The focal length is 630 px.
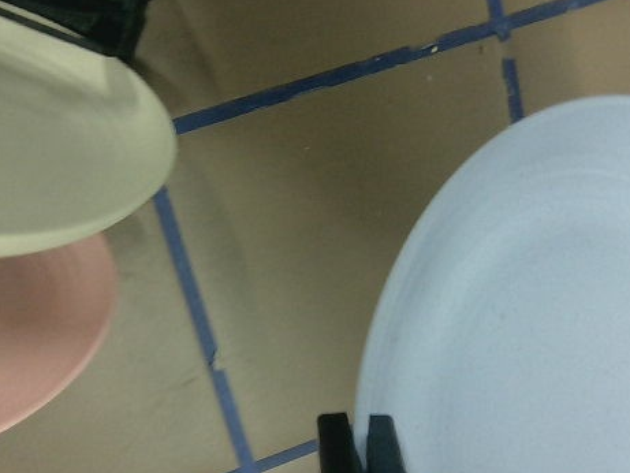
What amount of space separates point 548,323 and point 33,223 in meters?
0.175

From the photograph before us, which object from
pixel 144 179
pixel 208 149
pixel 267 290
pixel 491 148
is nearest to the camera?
pixel 491 148

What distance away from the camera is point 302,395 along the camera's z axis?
437 mm

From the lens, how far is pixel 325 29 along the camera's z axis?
1.254 feet

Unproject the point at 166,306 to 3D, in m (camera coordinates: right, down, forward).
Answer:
(-0.094, 0.044, 0.400)

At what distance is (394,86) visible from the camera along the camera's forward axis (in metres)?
0.401

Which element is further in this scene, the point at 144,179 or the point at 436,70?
the point at 436,70

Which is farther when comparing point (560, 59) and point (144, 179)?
point (560, 59)

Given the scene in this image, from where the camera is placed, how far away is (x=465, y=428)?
0.689ft

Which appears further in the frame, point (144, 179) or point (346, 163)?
point (346, 163)

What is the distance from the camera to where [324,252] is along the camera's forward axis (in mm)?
416

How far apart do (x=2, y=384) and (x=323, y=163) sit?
0.220 m

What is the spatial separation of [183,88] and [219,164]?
5.0 cm

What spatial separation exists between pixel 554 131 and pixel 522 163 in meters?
0.016

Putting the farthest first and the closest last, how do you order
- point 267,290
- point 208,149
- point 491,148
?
point 267,290, point 208,149, point 491,148

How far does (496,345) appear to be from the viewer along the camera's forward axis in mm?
212

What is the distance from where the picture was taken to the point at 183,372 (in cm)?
41.3

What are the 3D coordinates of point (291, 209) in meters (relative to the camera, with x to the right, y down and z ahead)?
(-0.015, -0.017, 0.404)

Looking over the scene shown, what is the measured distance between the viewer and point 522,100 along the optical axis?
1.388 feet

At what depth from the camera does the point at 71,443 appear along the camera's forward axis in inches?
16.01

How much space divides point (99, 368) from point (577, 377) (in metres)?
0.294

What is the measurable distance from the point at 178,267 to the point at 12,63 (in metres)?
0.150

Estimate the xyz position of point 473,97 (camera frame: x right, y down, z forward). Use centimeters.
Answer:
(10.4, -9.1, 41.5)
